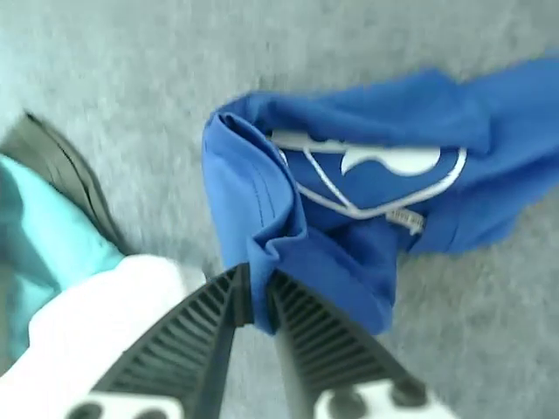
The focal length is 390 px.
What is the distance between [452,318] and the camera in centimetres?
27.4

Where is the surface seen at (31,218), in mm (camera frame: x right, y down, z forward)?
(-167, 5, 269)

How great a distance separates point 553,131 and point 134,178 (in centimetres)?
27.8

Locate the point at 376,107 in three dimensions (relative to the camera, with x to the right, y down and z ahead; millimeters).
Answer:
(63, -66, 252)

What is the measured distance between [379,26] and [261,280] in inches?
9.78

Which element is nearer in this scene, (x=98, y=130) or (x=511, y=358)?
(x=511, y=358)

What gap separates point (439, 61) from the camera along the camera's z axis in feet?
0.955

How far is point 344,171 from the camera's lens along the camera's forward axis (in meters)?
0.243

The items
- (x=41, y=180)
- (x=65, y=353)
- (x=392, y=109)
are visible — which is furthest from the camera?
(x=41, y=180)

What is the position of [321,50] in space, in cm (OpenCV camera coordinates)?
(3.3, -12.1, 29.8)

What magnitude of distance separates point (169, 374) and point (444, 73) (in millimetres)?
285

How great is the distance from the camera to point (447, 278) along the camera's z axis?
27.7 centimetres

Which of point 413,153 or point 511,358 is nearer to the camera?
point 413,153

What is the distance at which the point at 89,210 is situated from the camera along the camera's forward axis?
29.3 centimetres

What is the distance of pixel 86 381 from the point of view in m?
0.224

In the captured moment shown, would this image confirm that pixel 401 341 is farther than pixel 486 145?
Yes

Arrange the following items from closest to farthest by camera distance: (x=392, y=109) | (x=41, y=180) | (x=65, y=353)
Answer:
(x=65, y=353) → (x=392, y=109) → (x=41, y=180)

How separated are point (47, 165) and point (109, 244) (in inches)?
3.35

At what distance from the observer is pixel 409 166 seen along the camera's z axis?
0.239 metres

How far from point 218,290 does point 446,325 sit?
0.215 meters

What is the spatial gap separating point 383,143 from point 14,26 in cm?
31.1

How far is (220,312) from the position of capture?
106mm

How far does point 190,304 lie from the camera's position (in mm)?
109
